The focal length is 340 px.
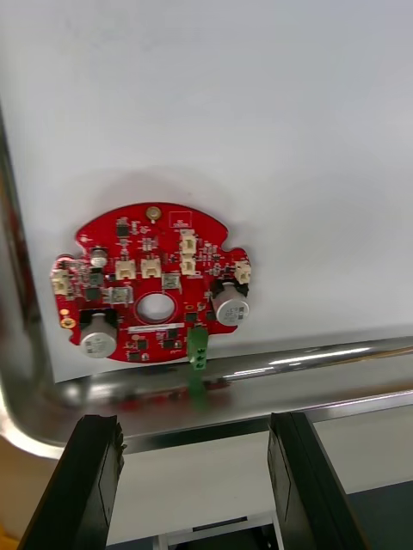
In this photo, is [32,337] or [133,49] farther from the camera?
[32,337]

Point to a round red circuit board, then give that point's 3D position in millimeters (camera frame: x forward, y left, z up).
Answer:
[150, 283], at (158, 22, -8)

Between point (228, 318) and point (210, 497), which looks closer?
point (228, 318)

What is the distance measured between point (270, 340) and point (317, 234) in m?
0.065

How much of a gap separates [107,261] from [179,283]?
0.035 meters

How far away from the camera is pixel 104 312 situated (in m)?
0.159

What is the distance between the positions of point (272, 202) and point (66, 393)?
5.64 inches

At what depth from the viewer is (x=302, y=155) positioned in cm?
15.9

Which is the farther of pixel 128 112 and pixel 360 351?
pixel 360 351

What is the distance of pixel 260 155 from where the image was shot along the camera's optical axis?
6.14 inches

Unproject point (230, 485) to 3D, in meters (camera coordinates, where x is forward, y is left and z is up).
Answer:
(0.231, -0.022, -0.151)

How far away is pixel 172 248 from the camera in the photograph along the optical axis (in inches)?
5.93

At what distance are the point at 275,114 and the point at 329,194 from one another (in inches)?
1.89

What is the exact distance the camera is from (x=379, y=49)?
14.9 centimetres

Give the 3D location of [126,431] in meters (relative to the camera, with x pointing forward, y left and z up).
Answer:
(0.166, 0.036, -0.081)

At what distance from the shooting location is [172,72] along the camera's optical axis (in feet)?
0.454

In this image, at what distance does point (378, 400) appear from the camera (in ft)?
0.599

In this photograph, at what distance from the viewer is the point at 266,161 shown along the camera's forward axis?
6.20 inches
